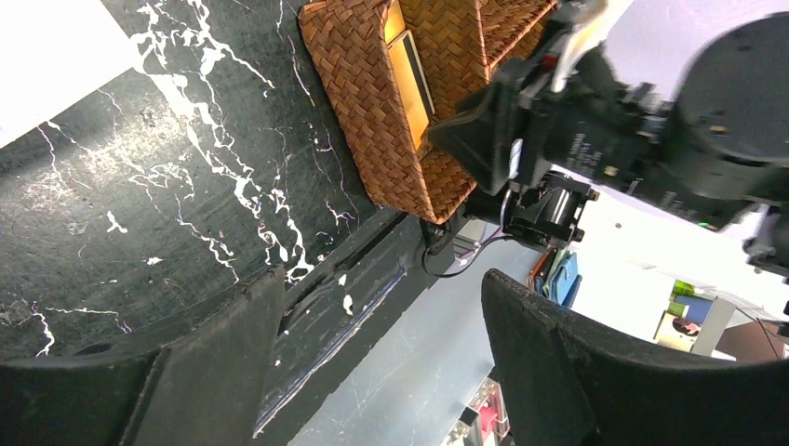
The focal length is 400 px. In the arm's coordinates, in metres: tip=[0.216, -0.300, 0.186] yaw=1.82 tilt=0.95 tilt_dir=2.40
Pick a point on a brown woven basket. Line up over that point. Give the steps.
Brown woven basket: at (418, 181)
Going straight down, the gripper lands at: (177, 182)
Offset right in the image ≈ 0.153 m
Offset up in the image ≈ -0.019 m
Image right, in the arm's axes = (cos(yaw), sin(yaw)) = (cos(1.82), sin(1.82)) = (-0.247, 0.969)
Image up, in the arm's axes = (-sin(yaw), cos(yaw)) = (-0.969, -0.247)
Move = offset right × image right + offset up × image up = 0.153 × (-0.247, 0.969) + (-0.019) × (-0.969, -0.247) = (-0.019, 0.153) m
New position = tip + move = (0.216, -0.300) + (-0.019, 0.153) = (0.197, -0.147) m
Length of the move = √((-0.019)² + 0.153²) = 0.154 m
Lined up before moving (within 0.02 m)? 0.154 ≥ 0.02, so no
